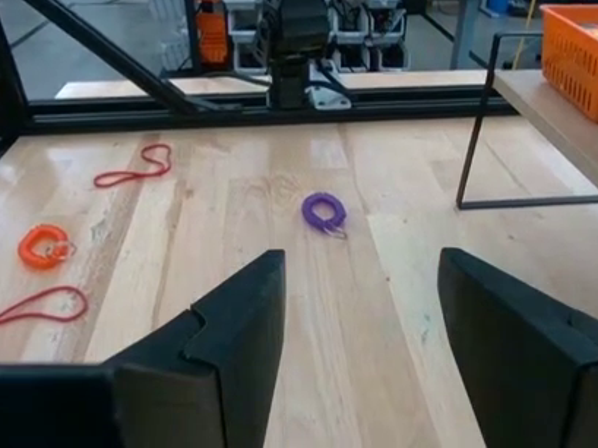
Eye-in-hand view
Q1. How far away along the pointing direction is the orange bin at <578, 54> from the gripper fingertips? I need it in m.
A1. 0.245 m

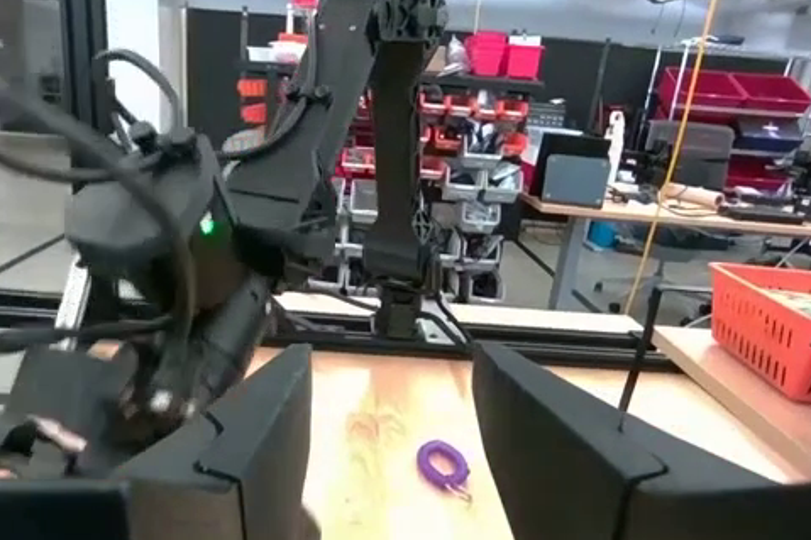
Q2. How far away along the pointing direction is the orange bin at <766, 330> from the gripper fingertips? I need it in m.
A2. 0.210 m

